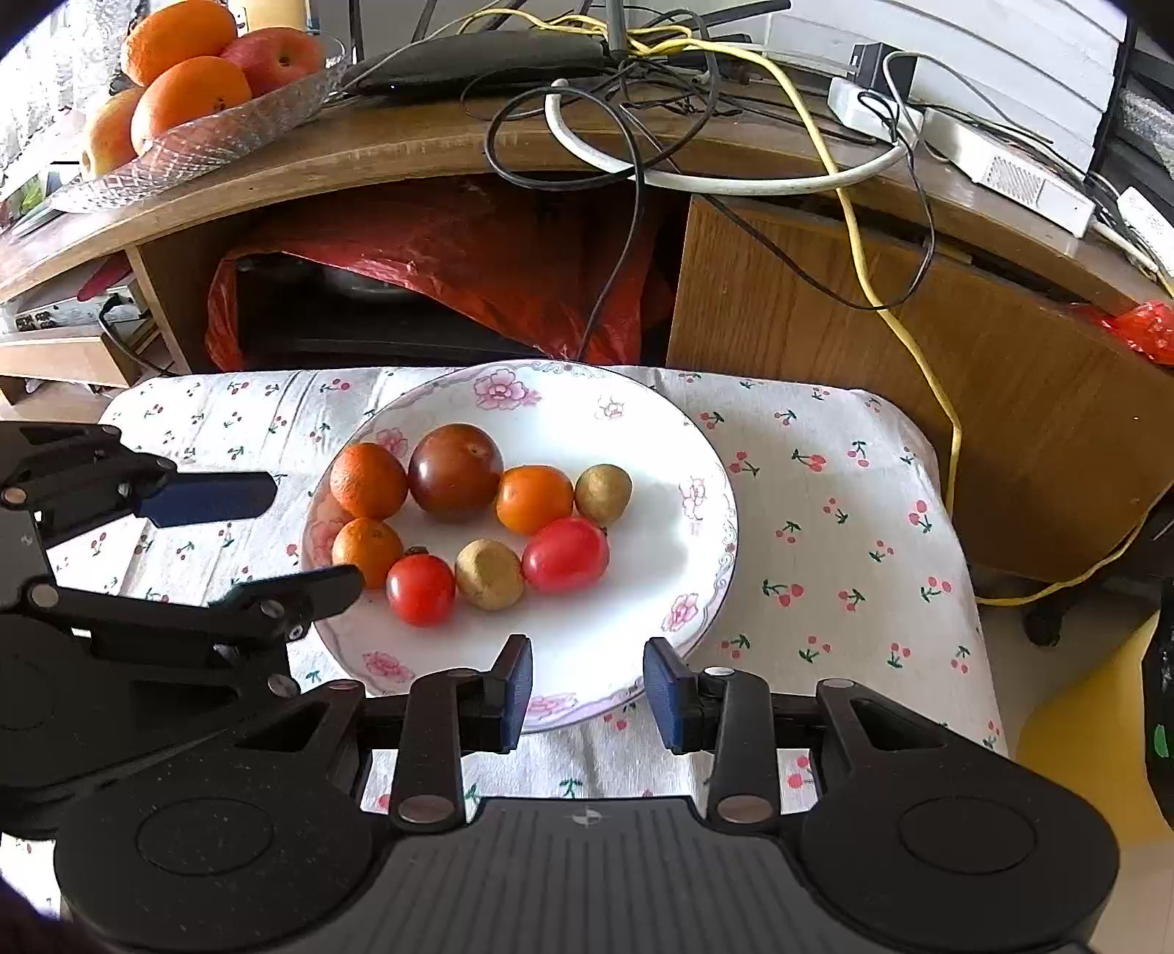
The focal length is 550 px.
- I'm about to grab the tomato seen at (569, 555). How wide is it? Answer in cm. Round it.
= 3
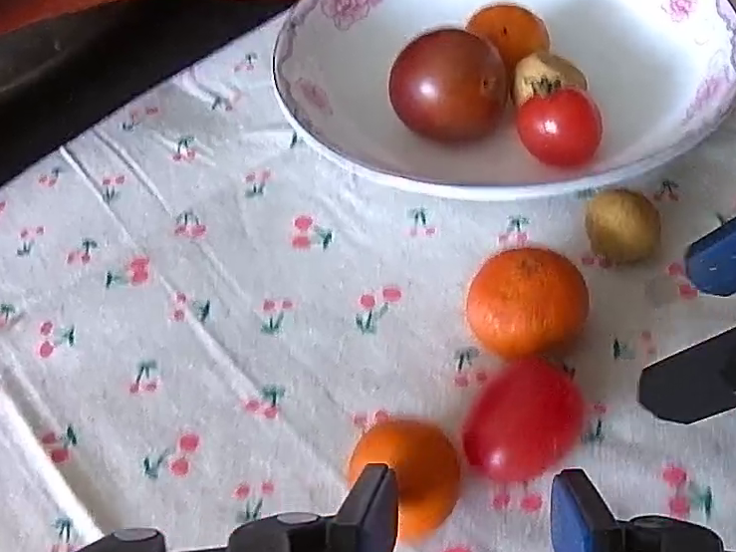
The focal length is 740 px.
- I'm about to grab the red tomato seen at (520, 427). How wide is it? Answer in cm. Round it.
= 3
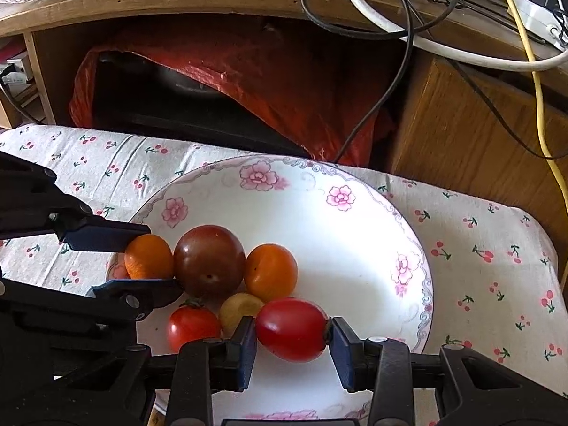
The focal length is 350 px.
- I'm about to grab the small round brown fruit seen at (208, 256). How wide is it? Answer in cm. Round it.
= 4
